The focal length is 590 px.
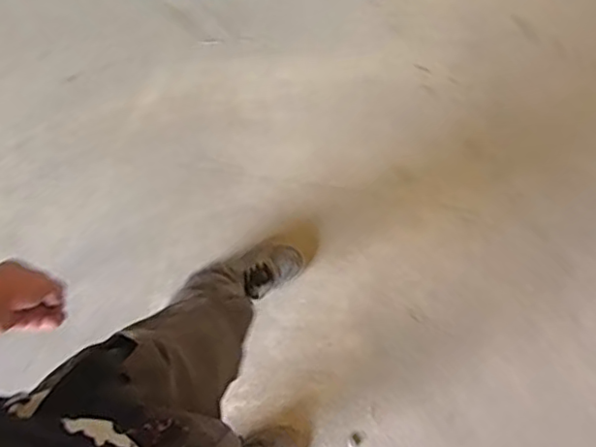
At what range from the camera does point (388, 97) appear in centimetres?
139.8

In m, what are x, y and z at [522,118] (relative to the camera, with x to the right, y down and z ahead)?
(0.552, -0.257, 1.414)

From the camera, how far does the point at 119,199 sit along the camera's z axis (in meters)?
1.431

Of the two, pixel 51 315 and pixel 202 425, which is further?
pixel 51 315

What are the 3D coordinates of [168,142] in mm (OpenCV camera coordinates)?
(-313, -200, 1445)

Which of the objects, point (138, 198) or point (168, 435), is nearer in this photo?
point (168, 435)

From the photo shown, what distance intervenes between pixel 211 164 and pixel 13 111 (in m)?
0.500

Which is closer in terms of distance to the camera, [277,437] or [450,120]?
[277,437]

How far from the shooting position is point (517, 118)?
4.637 feet

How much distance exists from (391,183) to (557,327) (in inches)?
19.63

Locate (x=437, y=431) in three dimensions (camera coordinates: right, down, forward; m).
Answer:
(0.300, 0.440, 1.305)

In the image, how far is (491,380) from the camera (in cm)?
132.4

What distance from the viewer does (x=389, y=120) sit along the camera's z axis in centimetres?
138.1

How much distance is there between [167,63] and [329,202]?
0.543 m

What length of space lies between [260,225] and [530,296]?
2.110 ft

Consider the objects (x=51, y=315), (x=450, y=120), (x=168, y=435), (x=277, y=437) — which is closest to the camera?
(x=168, y=435)

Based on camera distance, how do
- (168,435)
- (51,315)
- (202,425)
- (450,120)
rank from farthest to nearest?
(450,120)
(51,315)
(202,425)
(168,435)

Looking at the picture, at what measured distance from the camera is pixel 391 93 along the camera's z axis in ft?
4.590

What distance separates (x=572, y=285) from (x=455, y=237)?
0.297m

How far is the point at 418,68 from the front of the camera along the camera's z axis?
1415mm

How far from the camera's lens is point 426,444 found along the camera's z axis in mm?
1301

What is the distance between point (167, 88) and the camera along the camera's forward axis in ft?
4.793

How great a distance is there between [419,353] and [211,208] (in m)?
0.573
